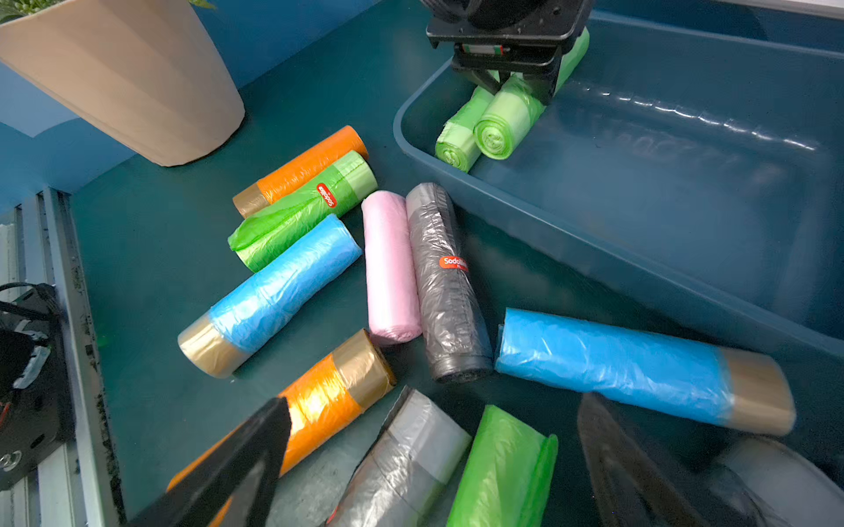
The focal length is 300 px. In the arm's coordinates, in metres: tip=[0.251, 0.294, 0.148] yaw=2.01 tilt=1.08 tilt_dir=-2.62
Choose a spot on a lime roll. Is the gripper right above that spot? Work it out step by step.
Lime roll: pixel (502, 464)
Spot straight below the gripper: (455, 446)
Offset right in the picture ~ 0.026 m
Offset up in the picture ~ -0.008 m
Picture right, in the arm's axes = (cos(yaw), sin(yaw)) = (cos(2.01), sin(2.01)) = (-0.425, 0.905)
Picture up, in the arm's axes = (-sin(yaw), cos(yaw)) = (-0.905, -0.425)
Move = offset right * picture right + offset up * picture up = 0.026 * (-0.425, 0.905) + (-0.008) * (-0.905, -0.425) = (-0.004, 0.027) m
Goal = tip + move = (0.251, 0.294) + (-0.004, 0.027) = (0.247, 0.321) m
Length of the move = sqrt((-0.004)**2 + 0.027**2) = 0.027 m
Lined up (within 0.02 m)? 0.027 >= 0.02, so no
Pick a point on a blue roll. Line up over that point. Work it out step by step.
Blue roll: pixel (616, 364)
Spot straight below the gripper: (455, 446)
Offset right in the picture ~ 0.100 m
Offset up in the picture ~ 0.039 m
Picture right, in the arm's axes = (cos(yaw), sin(yaw)) = (cos(2.01), sin(2.01)) = (-0.425, 0.905)
Picture up, in the arm's axes = (-sin(yaw), cos(yaw)) = (-0.905, -0.425)
Move = offset right * picture right + offset up * picture up = 0.100 * (-0.425, 0.905) + 0.039 * (-0.905, -0.425) = (-0.078, 0.074) m
Goal = tip + move = (0.251, 0.294) + (-0.078, 0.074) = (0.173, 0.368) m
Length of the move = sqrt((-0.078)**2 + 0.074**2) = 0.108 m
Lined up before moving (within 0.02 m)? 0.108 >= 0.02, so no
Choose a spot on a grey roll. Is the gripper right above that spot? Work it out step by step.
Grey roll: pixel (406, 464)
Spot straight below the gripper: (455, 446)
Offset right in the picture ~ -0.028 m
Offset up in the picture ~ -0.009 m
Picture right, in the arm's axes = (cos(yaw), sin(yaw)) = (cos(2.01), sin(2.01)) = (-0.425, 0.905)
Picture up, in the arm's axes = (-sin(yaw), cos(yaw)) = (-0.905, -0.425)
Move = offset right * picture right + offset up * picture up = -0.028 * (-0.425, 0.905) + (-0.009) * (-0.905, -0.425) = (0.020, -0.022) m
Goal = tip + move = (0.251, 0.294) + (0.020, -0.022) = (0.271, 0.272) m
Length of the move = sqrt(0.020**2 + (-0.022)**2) = 0.030 m
Lined up (within 0.02 m)? 0.030 >= 0.02, so no
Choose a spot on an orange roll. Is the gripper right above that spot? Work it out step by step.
Orange roll: pixel (328, 397)
Spot straight below the gripper: (455, 446)
Offset right in the picture ~ -0.083 m
Offset up in the picture ~ 0.026 m
Picture right, in the arm's axes = (cos(yaw), sin(yaw)) = (cos(2.01), sin(2.01)) = (-0.425, 0.905)
Picture up, in the arm's axes = (-sin(yaw), cos(yaw)) = (-0.905, -0.425)
Move = offset right * picture right + offset up * picture up = -0.083 * (-0.425, 0.905) + 0.026 * (-0.905, -0.425) = (0.012, -0.086) m
Goal = tip + move = (0.251, 0.294) + (0.012, -0.086) = (0.263, 0.208) m
Length of the move = sqrt(0.012**2 + (-0.086)**2) = 0.087 m
Lined up (within 0.02 m)? 0.087 >= 0.02, so no
